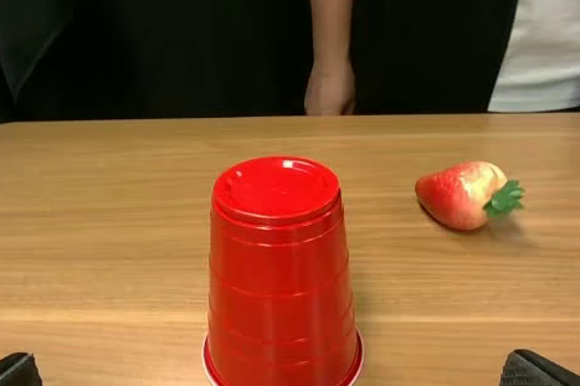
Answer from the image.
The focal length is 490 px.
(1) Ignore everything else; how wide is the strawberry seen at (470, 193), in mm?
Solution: 66
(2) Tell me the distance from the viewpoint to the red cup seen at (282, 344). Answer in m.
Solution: 0.237
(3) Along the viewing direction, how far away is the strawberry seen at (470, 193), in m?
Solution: 0.365
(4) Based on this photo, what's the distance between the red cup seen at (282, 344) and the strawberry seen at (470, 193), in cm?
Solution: 21.0
